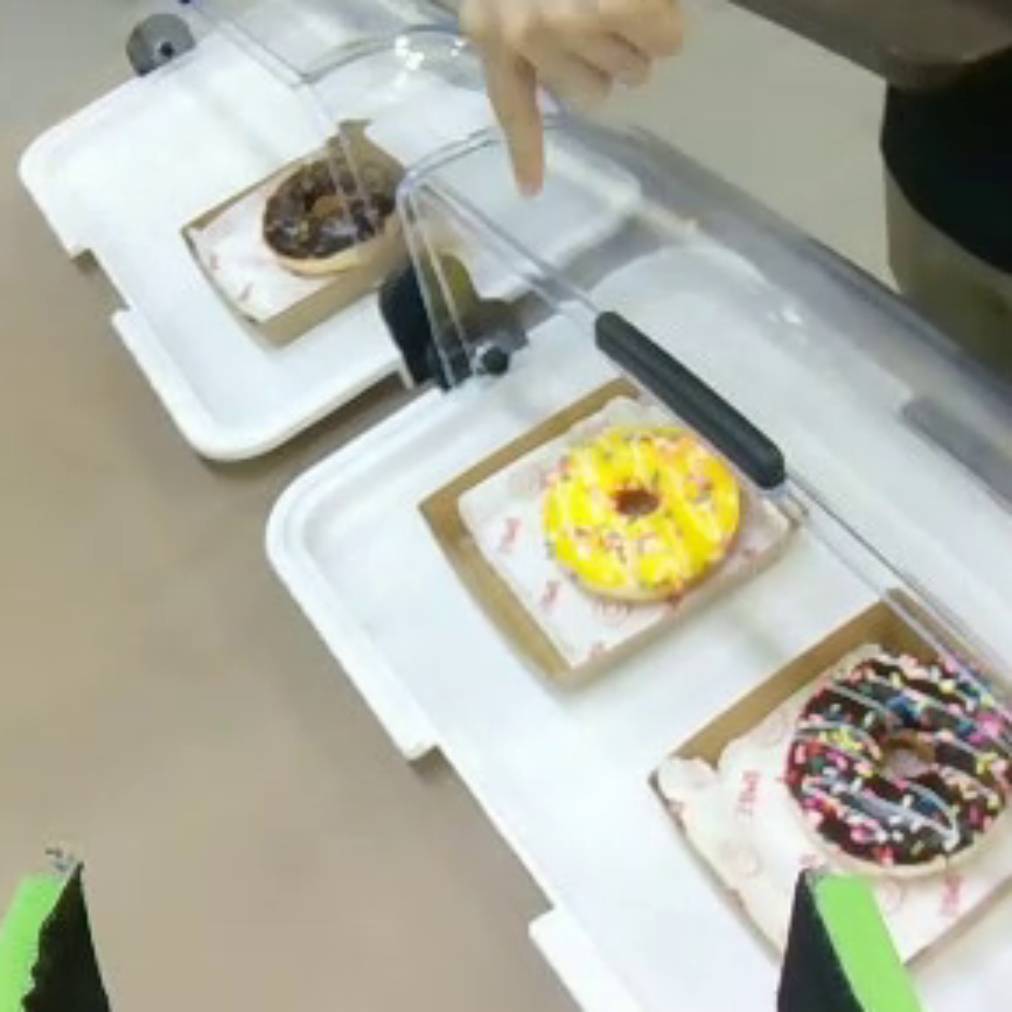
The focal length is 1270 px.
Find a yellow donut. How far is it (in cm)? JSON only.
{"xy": [642, 509], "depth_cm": 58.8}
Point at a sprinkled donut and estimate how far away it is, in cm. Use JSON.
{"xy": [908, 747], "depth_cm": 46.8}
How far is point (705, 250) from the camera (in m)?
0.467
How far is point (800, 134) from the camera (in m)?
2.025
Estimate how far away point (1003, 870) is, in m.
0.442
